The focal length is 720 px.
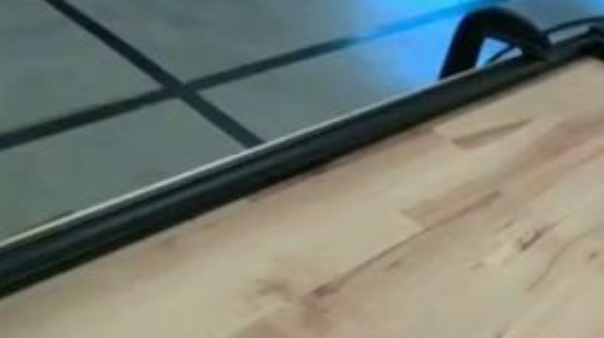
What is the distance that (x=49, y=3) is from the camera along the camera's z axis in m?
2.771

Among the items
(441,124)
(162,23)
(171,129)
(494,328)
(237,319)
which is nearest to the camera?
(237,319)

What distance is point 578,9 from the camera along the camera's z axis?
3.616m

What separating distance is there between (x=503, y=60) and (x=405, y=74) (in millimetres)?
2021

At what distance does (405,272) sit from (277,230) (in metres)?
0.087

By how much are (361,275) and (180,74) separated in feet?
6.885

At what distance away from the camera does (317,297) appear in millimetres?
426

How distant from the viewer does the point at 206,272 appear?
1.398 ft

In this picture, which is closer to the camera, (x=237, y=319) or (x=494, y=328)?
(x=237, y=319)

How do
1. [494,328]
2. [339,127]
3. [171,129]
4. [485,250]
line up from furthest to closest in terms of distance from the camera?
[171,129], [339,127], [485,250], [494,328]

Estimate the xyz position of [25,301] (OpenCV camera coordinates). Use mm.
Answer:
(-153, 73, 381)

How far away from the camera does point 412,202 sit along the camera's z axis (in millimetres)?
528

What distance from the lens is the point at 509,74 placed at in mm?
724

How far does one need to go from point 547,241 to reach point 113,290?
0.301 metres

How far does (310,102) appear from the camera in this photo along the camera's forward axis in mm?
2424

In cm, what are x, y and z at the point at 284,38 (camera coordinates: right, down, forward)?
(-7.4, -48.9, 281.9)

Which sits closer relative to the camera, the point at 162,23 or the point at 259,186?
the point at 259,186

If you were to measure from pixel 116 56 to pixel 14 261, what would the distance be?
2.208 metres

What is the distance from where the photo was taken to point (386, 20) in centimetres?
312.3

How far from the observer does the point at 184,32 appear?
9.002ft

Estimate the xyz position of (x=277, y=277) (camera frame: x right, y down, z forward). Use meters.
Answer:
(-0.015, 0.067, 0.435)

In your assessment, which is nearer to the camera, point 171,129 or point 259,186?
point 259,186

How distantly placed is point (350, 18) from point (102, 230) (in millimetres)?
2758
